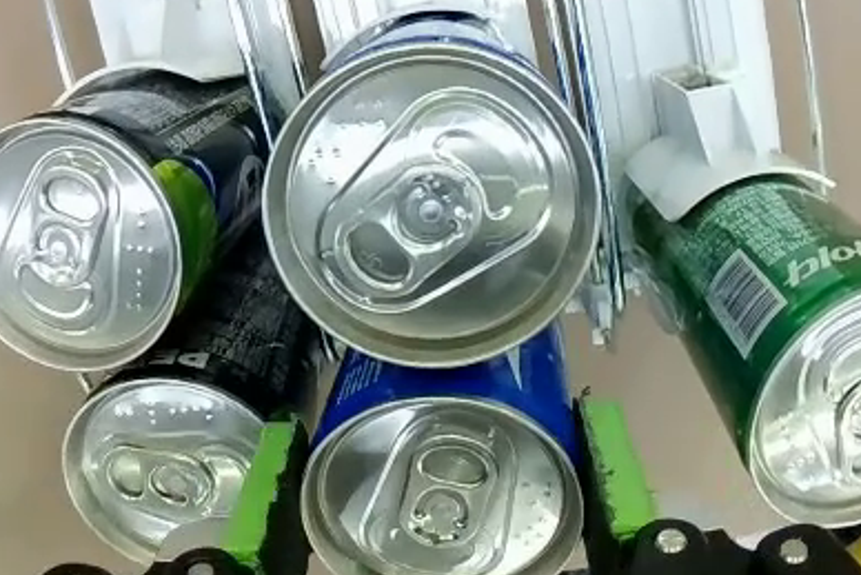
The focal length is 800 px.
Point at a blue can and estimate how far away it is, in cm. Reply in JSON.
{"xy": [440, 496], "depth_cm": 13.3}
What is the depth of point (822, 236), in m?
0.145
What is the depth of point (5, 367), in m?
0.306
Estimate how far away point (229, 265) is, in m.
0.185
